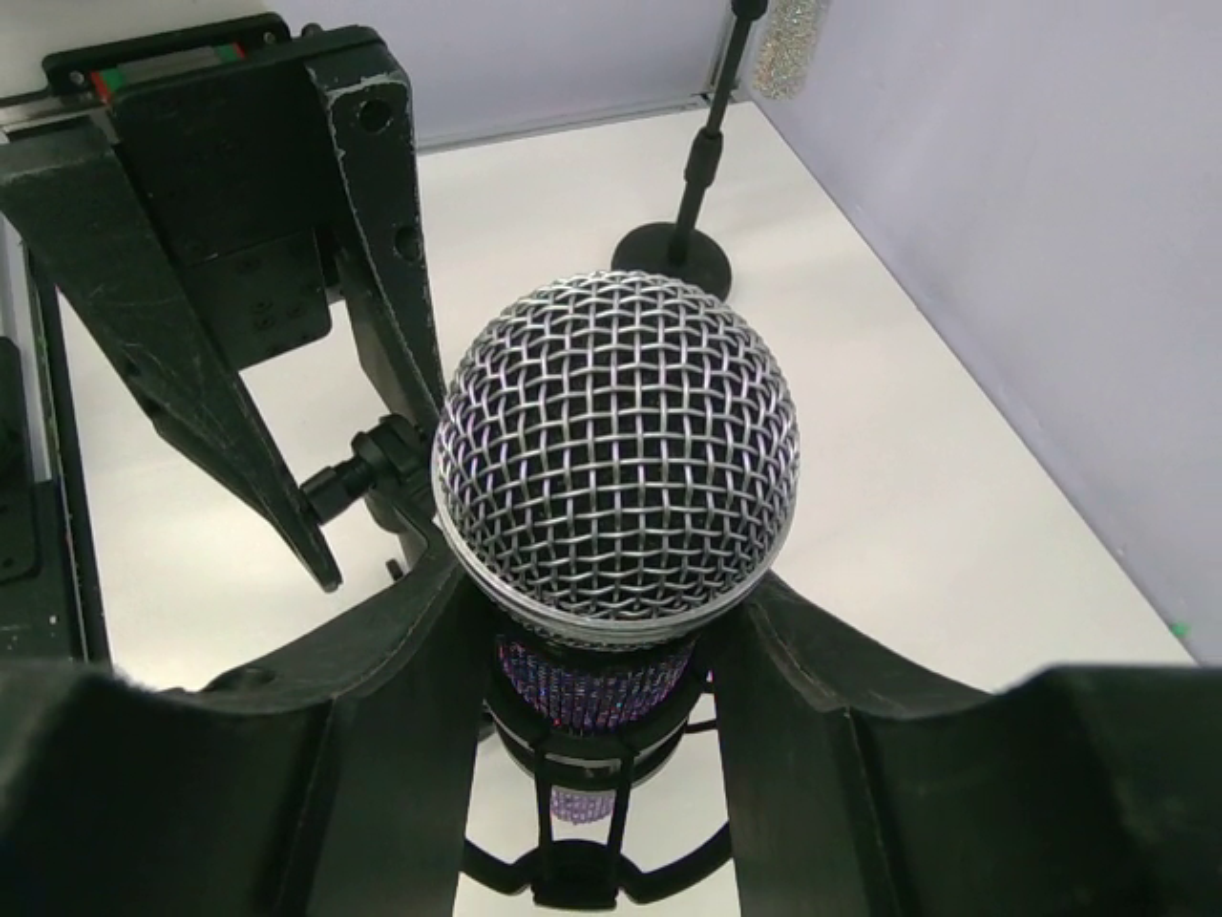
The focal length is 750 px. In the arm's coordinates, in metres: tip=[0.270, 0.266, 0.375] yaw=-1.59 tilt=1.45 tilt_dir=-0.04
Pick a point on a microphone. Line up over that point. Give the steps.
Microphone: pixel (617, 440)
Where the gripper would land: (599, 547)
Offset right in the picture ≈ -0.006 m, after correcting for the viewing angle (in raw pixels, the point is right of the landing spot)
Offset up in the picture ≈ -0.014 m, after correcting for the viewing angle (in raw pixels, the point is above the landing spot)
Picture right, in the arm's axes = (cos(yaw), sin(yaw)) = (cos(-1.59), sin(-1.59)) = (-0.019, -1.000)
Picture up, in the arm's axes = (-sin(yaw), cos(yaw)) = (1.000, -0.019)
Move = offset right × picture right + offset up × picture up = -0.006 × (-0.019, -1.000) + (-0.014) × (1.000, -0.019) = (-0.014, 0.006) m
Goal = tip + move = (0.270, 0.266) + (-0.014, 0.006) = (0.256, 0.272) m
Length of the move = √((-0.014)² + 0.006²) = 0.015 m
Lined up already (within 0.02 m)? 0.015 < 0.02, so yes
